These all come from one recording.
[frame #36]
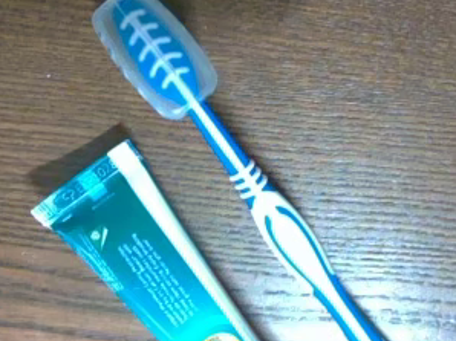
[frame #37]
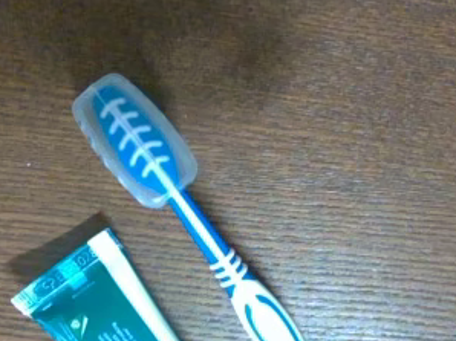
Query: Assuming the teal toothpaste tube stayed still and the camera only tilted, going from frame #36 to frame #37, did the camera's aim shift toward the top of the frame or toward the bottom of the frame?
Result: toward the top of the frame
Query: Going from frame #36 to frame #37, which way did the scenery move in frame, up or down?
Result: down
